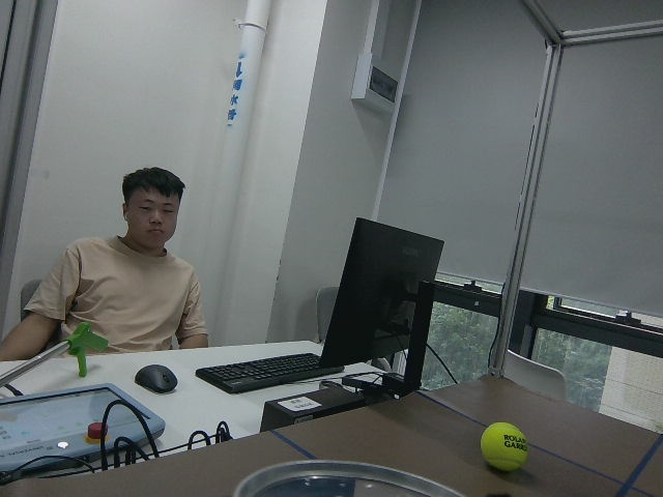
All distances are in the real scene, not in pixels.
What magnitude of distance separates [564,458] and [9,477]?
0.828 metres

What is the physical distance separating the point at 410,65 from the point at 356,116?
538 mm

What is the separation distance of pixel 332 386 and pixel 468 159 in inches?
72.82

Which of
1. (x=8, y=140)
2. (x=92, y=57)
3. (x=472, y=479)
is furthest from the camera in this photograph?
(x=92, y=57)

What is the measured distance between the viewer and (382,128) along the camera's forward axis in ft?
9.213

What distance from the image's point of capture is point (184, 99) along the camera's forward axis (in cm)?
254.1

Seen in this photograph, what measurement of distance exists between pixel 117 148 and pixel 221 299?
0.918 m

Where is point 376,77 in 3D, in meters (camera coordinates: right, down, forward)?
(0.242, -0.936, 2.592)

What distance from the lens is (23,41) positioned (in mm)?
393

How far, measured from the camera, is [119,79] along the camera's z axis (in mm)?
2294

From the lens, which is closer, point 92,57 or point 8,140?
point 8,140

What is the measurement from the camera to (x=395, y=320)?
1.170 metres

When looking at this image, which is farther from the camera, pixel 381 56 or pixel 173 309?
pixel 381 56

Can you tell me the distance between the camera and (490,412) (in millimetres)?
975

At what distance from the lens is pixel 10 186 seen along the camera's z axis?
0.403 meters

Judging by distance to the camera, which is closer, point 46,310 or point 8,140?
point 8,140

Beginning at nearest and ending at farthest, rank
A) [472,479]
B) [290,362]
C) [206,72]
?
[472,479]
[290,362]
[206,72]

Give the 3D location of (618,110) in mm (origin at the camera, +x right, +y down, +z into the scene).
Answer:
(1310, -640, 2185)

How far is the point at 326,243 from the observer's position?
2.607m

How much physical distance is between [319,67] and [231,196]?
2.576 feet

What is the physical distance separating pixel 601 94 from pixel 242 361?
202.9 centimetres

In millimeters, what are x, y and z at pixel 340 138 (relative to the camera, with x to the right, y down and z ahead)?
(46, -596, 2547)

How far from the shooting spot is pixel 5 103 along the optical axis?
1.274 feet
